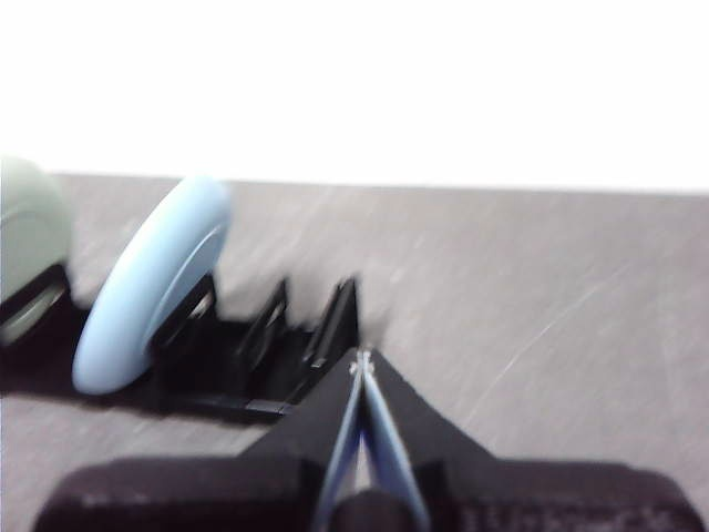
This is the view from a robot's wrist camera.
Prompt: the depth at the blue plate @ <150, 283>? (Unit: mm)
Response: 334 mm

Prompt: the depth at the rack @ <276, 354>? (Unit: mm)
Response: 466 mm

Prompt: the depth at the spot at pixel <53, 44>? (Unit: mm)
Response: 811 mm

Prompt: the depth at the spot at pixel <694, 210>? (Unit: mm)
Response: 678 mm

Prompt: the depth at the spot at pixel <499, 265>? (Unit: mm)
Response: 588 mm

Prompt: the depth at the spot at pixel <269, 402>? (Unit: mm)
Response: 406 mm

